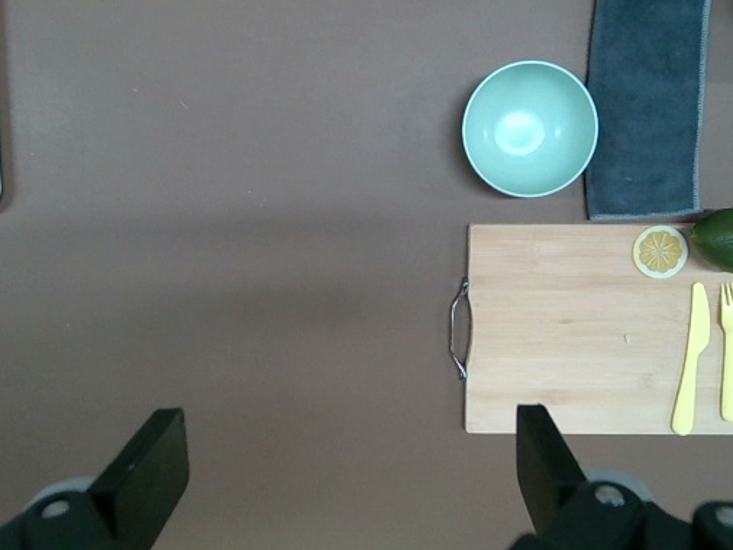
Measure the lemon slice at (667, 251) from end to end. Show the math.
Real span ≈ 5.8 cm
Opposite edges: (633, 251), (687, 251)
Span in pixels = 687 - 633 = 54 px
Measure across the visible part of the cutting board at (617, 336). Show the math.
Real span ≈ 23.5 cm
Opposite edges: (616, 432), (619, 224)
Span in pixels = √((619 - 616)² + (432 - 224)²) = 208 px
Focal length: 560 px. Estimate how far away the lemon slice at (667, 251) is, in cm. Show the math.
Distance from the camera = focal length · real span / span in pixels = 560 · 5.8 / 54 = 60.1 cm
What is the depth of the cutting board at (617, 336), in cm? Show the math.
Distance from the camera = focal length · real span / span in pixels = 560 · 23.5 / 208 = 63.3 cm
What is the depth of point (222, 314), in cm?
62.6
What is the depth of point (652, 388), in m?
0.618
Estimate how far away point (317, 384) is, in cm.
63.3
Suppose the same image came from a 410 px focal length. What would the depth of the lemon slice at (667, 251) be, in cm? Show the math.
Distance from the camera = focal length · real span / span in pixels = 410 · 5.8 / 54 = 44.0 cm
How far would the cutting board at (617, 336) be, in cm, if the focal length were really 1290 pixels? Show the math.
Distance from the camera = focal length · real span / span in pixels = 1290 · 23.5 / 208 = 145.7 cm
